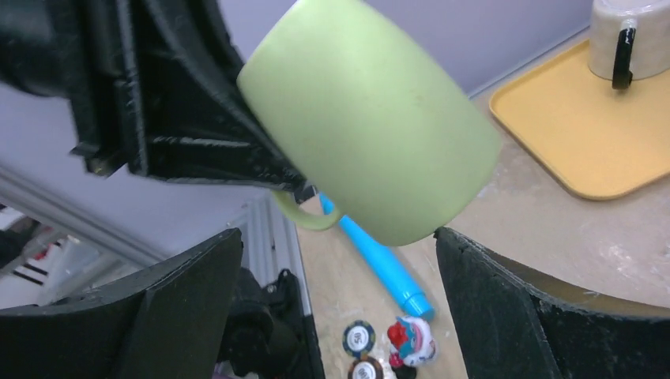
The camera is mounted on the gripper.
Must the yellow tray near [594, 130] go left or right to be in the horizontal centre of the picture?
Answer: Left.
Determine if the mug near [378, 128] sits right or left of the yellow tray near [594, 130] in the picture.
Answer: Left.
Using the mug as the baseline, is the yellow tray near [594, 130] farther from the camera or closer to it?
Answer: Farther.
